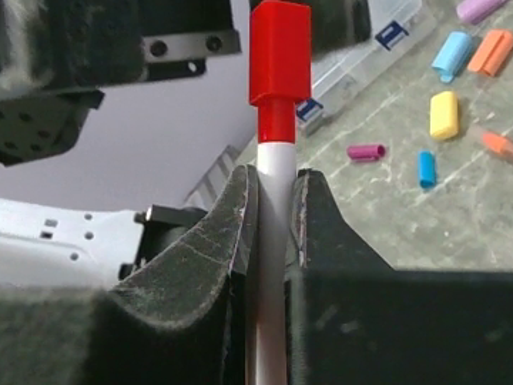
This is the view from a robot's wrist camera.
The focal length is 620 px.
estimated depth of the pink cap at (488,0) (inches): 22
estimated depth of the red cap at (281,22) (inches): 6
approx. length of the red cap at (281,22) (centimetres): 3
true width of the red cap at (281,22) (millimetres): 14
